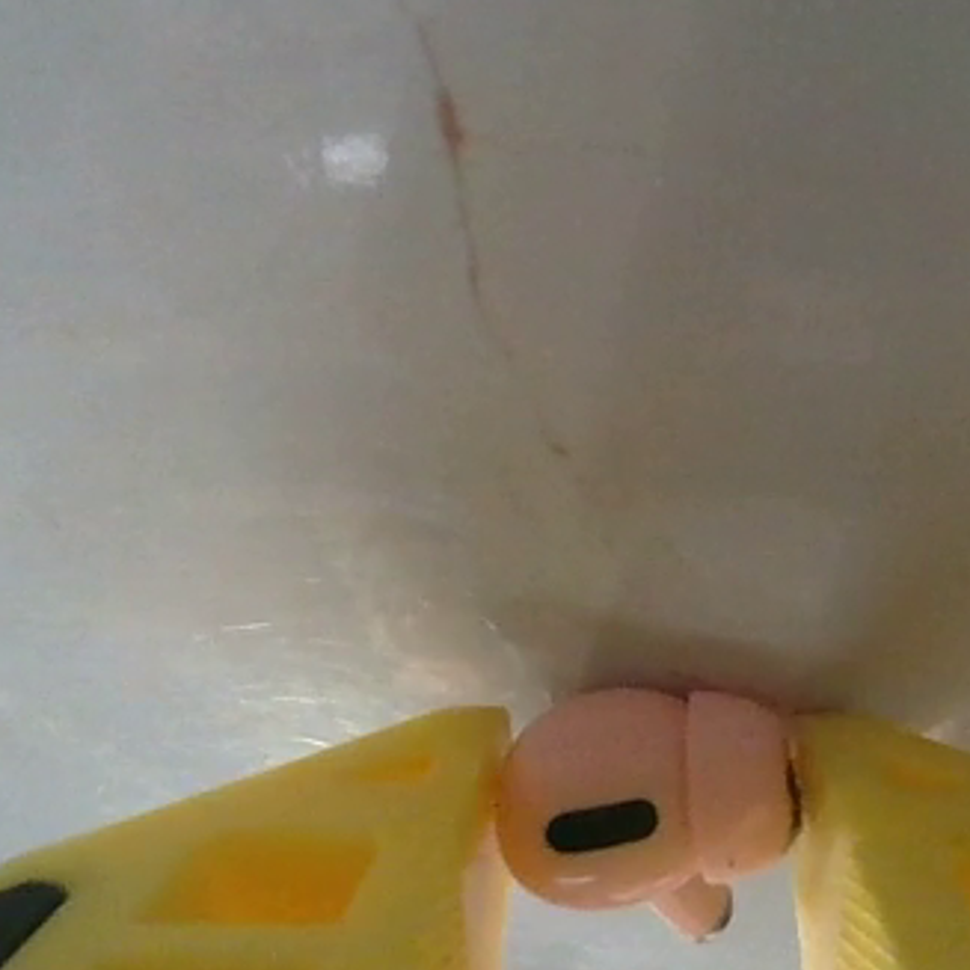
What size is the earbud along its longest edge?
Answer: about 2.2 centimeters
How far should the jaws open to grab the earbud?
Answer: about 1.6 centimeters
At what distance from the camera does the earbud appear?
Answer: about 8.5 centimeters
